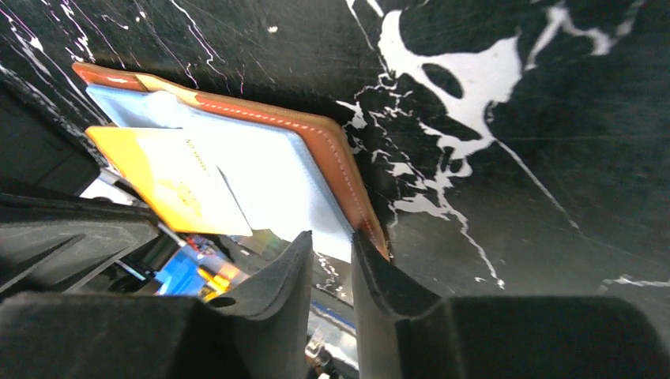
(1) Give the depth of pixel (66, 51) relative to the camera. In inches, please.
Solution: 6.6 in
(2) I'd like the distance from the camera to pixel (333, 102). In inches, please.
Solution: 3.6 in
(3) Order pixel (468, 215) and pixel (501, 65) by distance to the camera: which is closest?
Solution: Pixel (501, 65)
(4) Let me know the depth of pixel (347, 237). In inches, please.
Solution: 5.6 in
(5) What's the z-distance of pixel (342, 302) from the camera (inches)?
Solution: 12.3 in
